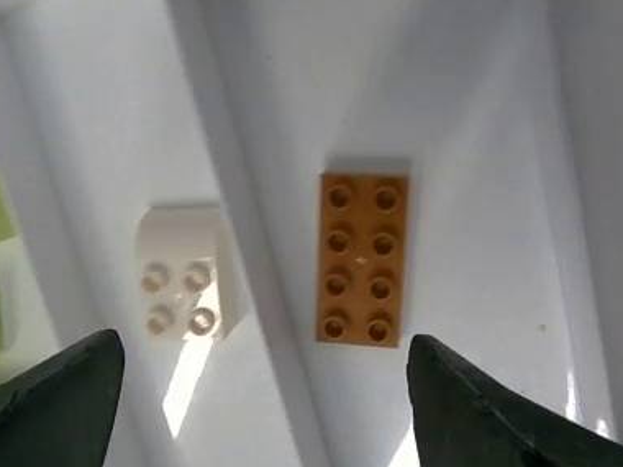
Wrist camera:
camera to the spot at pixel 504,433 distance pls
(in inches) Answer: Around 3.4 inches.
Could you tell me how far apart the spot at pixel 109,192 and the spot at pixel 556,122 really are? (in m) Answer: Around 0.164 meters.
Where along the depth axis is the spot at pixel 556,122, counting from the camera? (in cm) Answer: Around 21.7 centimeters.
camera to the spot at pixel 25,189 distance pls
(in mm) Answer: Around 238 millimeters.
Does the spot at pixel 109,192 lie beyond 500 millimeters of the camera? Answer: No.
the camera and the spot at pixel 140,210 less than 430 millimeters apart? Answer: Yes.
